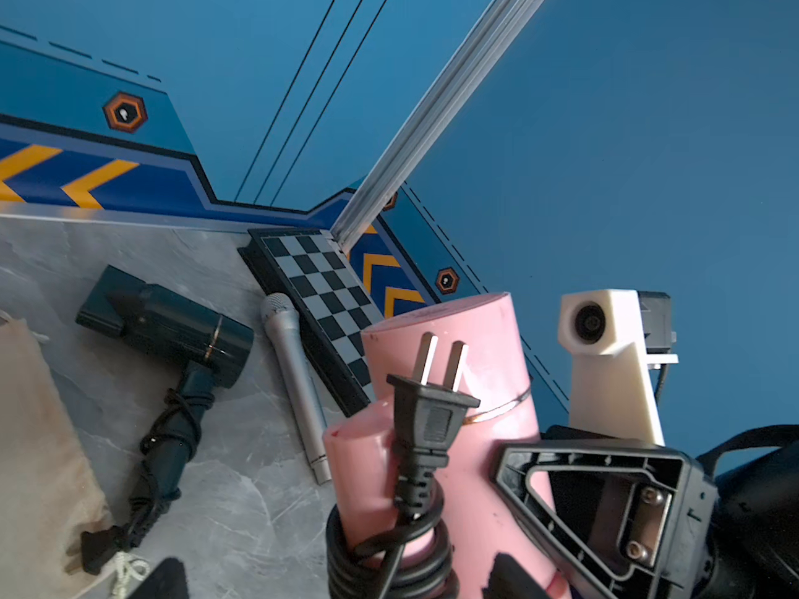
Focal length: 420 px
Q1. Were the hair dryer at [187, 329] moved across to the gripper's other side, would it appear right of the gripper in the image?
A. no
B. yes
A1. B. yes

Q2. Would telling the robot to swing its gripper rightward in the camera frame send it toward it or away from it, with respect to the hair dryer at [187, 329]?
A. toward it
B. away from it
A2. B. away from it

